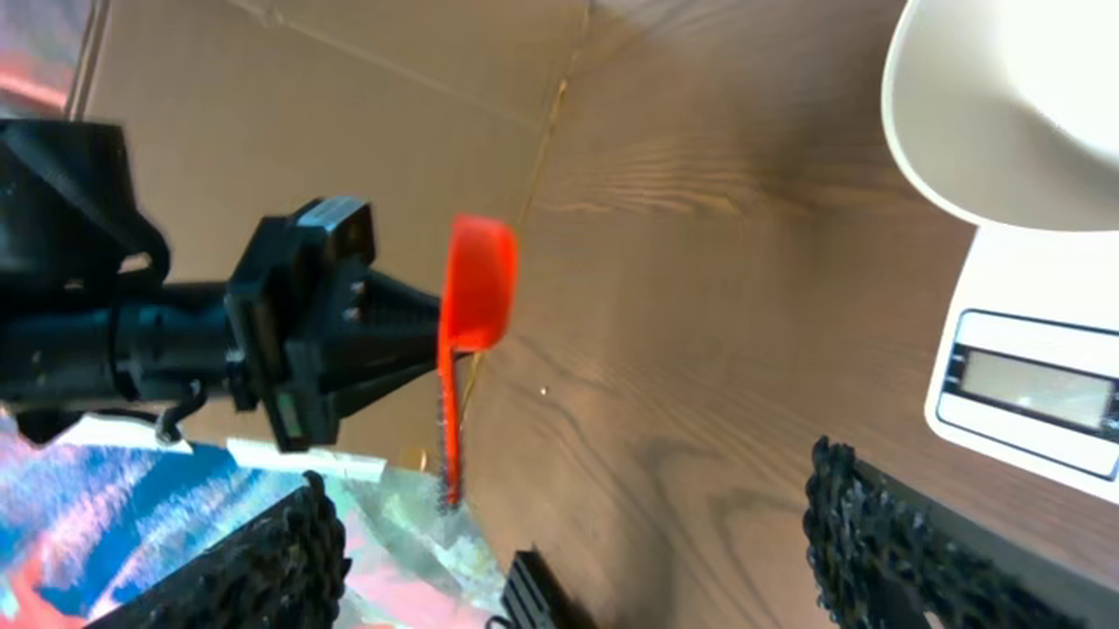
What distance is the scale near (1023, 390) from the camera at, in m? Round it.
roughly 0.24 meters

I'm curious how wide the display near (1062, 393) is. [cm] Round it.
roughly 2 centimeters

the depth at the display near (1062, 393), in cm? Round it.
roughly 22 centimeters

